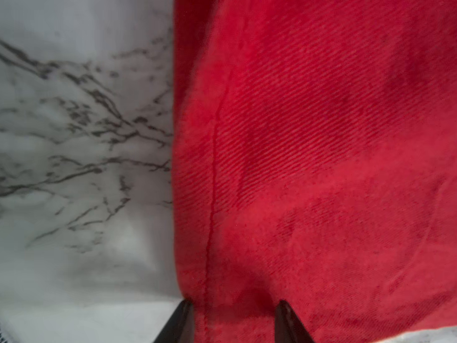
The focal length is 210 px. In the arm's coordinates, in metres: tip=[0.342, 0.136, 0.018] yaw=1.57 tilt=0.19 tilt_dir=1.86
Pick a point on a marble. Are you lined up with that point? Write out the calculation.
Marble: at (48, 77)
Spot straight below the gripper: (230, 305)
Offset right in the picture: about -0.050 m
Offset up in the picture: about 0.089 m
Picture right, in the arm's axes = (cos(yaw), sin(yaw)) = (cos(1.57), sin(1.57)) = (0.001, 1.000)
Picture up, in the arm's axes = (-sin(yaw), cos(yaw)) = (-1.000, 0.001)
Move = offset right * picture right + offset up * picture up = -0.050 * (0.001, 1.000) + 0.089 * (-1.000, 0.001) = (-0.089, -0.050) m
Goal = tip + move = (0.342, 0.136) + (-0.089, -0.050) = (0.253, 0.086) m
Distance to move = sqrt((-0.089)^2 + (-0.050)^2) = 0.102 m
Lined up (within 0.02 m)? 0.102 >= 0.02, so no
